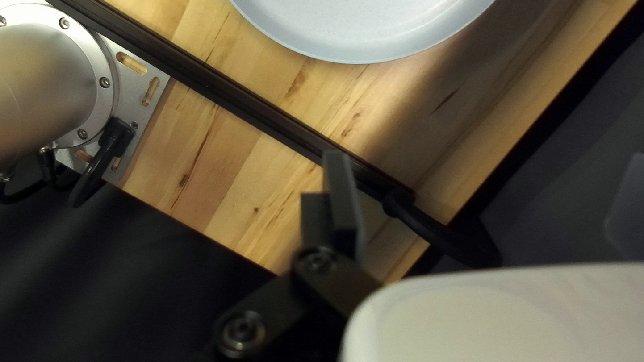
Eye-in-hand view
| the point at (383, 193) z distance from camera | 42.5 centimetres |
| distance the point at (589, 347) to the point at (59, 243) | 47.9 centimetres |
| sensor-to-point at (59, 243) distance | 44.5 centimetres |
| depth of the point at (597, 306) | 7.4 centimetres |
